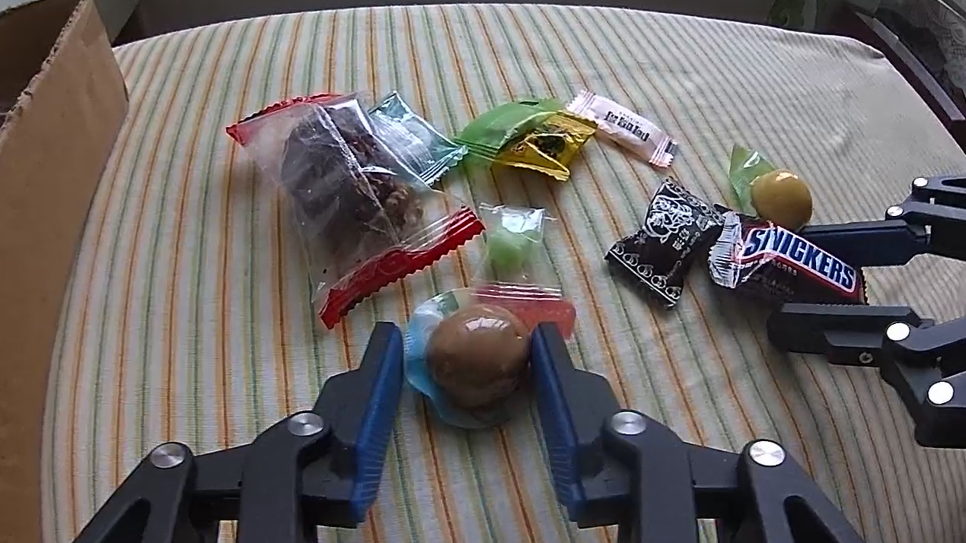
Question: If you number the objects in this photo along a horizontal line so that the brown round candy at (477, 347) gets a smaller number than the brown ball candy at (782, 199), do you start counting from the right or left?
Answer: left

Question: Approaching the green wrapper at (748, 165) to sweep it over to the brown round candy at (477, 347): come at it from the right or left, in camera terms?
Answer: right

Question: If this photo were rotated 360 degrees, which side would the green wrapper at (748, 165) be on, right or left?
Answer: right

